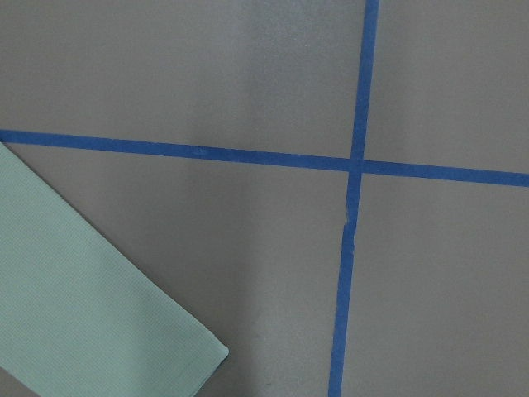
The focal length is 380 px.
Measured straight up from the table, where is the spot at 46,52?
Relative to the table, the height of the spot at 46,52 is 0.000m.

